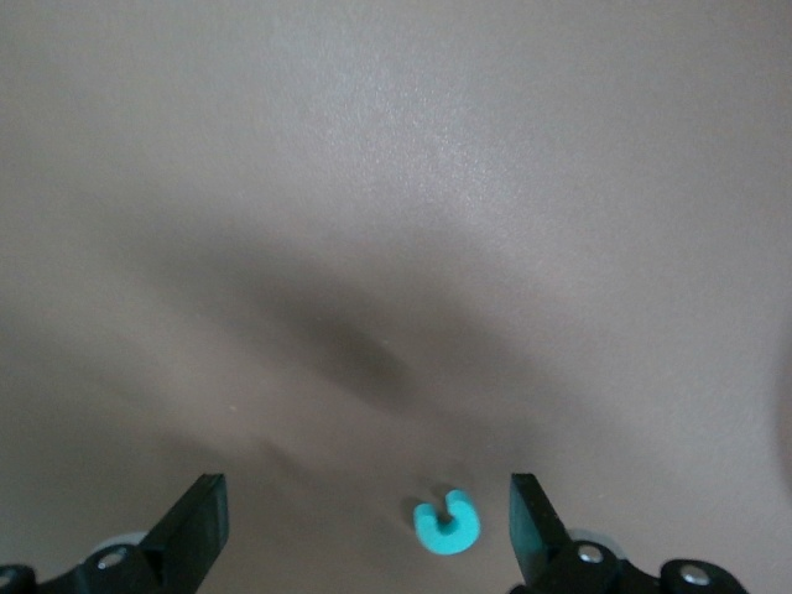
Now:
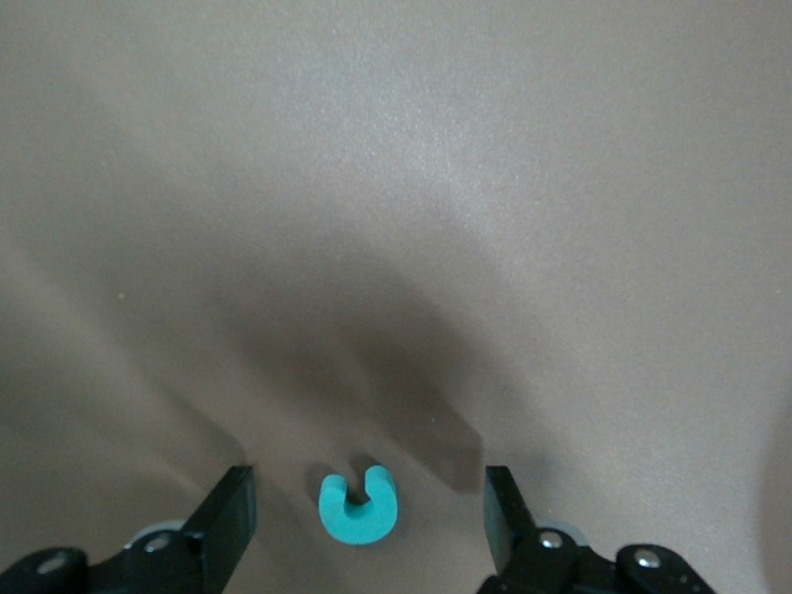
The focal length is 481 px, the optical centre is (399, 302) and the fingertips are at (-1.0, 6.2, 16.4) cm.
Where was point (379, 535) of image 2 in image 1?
[468, 543]
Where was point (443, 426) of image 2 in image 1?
[500, 446]
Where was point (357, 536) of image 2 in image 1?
[451, 546]
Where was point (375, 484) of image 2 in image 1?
[455, 505]
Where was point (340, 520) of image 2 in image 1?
[435, 537]
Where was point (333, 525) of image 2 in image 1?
[430, 542]
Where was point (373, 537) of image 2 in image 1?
[464, 546]
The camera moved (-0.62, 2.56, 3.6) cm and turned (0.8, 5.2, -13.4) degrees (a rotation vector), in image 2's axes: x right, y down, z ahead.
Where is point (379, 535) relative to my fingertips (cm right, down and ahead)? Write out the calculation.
In image 1: (468, 543)
Lens distortion: small
With the camera's turn undone = (468, 543) rotated by (-0.8, -5.2, 13.4) degrees = (366, 555)
Shift in y = 555 - 535 = 20 px
Pixels from centre = 555 - 302 = 253 px
Depth = (focal length * move down - pixels from centre * move ahead) / shift = (481 * 2.56 - 253 * 3.6) / 20 = (1231.36 - 910.8) / 20 = 320.56 / 20 = 16.0 cm
Right of the camera = (x - centre x) * depth / focal length = (379 - 399) * 16.0 / 481 = -0.7 cm
Down from the camera = (y - centre y) * depth / focal length = (535 - 302) * 16.0 / 481 = 7.8 cm
From the fingertips = (right, down, depth) - fingertips = (-0.7, 7.8, 16.0) - (-1.0, 6.2, 16.4) = (0.3, 1.6, -0.4) cm
Would the fingertips close on that exact spot? maybe
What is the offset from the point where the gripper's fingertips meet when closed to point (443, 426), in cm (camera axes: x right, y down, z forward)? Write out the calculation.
In image 1: (500, 446)
Lens distortion: small
With the camera's turn undone = (500, 446) rotated by (-0.8, -5.2, 13.4) degrees = (419, 466)
Shift in y = 466 - 426 = 40 px
Pixels from centre = 466 - 302 = 164 px
Depth = (focal length * move down - pixels from centre * move ahead) / shift = (481 * 2.56 - 164 * 3.6) / 40 = (1231.36 - 590.4) / 40 = 640.96 / 40 = 16.0 cm
Right of the camera = (x - centre x) * depth / focal length = (443 - 399) * 16.0 / 481 = 1.5 cm
Down from the camera = (y - centre y) * depth / focal length = (426 - 302) * 16.0 / 481 = 4.1 cm
From the fingertips = (right, down, depth) - fingertips = (1.5, 4.1, 16.0) - (-1.0, 6.2, 16.4) = (2.5, -2.1, -0.4) cm
Would the fingertips close on that exact spot? no
